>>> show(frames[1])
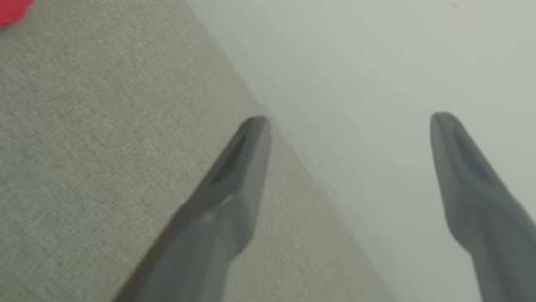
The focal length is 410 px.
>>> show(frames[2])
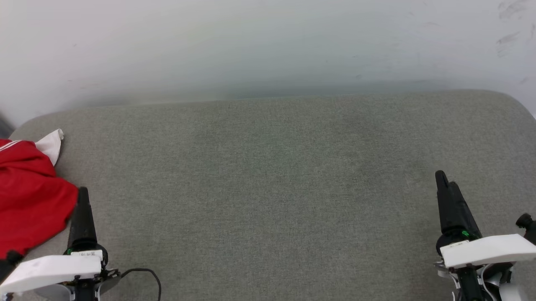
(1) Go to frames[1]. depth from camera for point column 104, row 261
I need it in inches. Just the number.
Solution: 9
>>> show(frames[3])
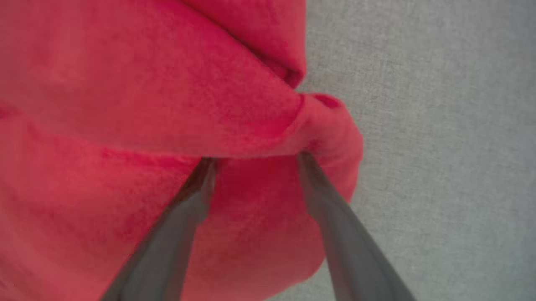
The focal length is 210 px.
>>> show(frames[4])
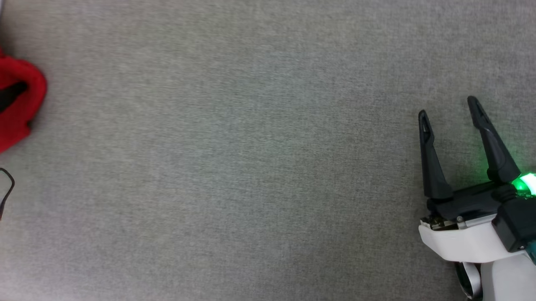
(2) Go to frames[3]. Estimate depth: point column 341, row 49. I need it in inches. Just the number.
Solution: 4
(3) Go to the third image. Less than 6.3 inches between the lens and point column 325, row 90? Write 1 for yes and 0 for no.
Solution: 1
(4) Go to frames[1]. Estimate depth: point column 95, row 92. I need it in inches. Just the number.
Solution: 11
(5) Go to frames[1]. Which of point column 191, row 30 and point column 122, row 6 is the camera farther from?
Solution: point column 191, row 30
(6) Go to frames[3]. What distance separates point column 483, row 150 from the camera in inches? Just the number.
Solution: 5
